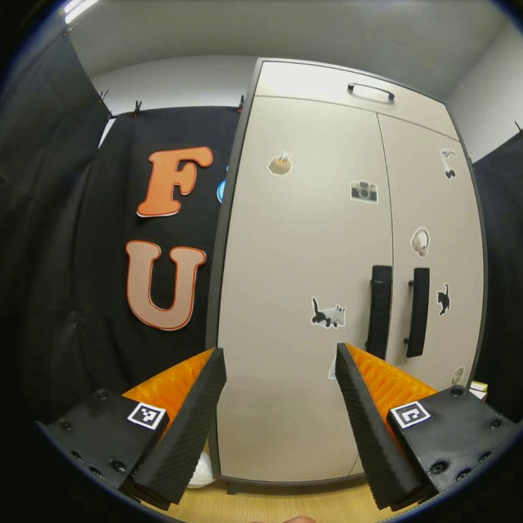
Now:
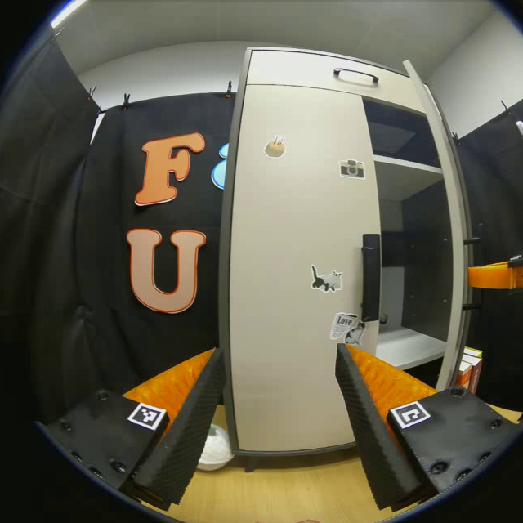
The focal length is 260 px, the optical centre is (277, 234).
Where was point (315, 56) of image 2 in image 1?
[329, 70]
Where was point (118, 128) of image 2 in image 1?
[126, 136]
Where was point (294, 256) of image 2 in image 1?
[295, 281]
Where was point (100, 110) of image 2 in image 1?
[111, 115]
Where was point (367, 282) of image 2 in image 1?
[373, 319]
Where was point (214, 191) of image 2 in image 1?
[217, 208]
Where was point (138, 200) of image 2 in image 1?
[140, 211]
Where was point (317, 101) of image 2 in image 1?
[328, 117]
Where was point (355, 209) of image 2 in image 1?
[365, 236]
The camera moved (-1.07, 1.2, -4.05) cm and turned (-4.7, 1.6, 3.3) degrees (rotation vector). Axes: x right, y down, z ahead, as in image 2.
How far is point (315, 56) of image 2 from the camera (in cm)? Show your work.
In image 1: (329, 70)
Lens distortion: too large to triangulate
Depth ~ 50.8 cm
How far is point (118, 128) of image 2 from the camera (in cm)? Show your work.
In image 1: (126, 136)
Lens distortion: too large to triangulate
Depth ~ 102.9 cm
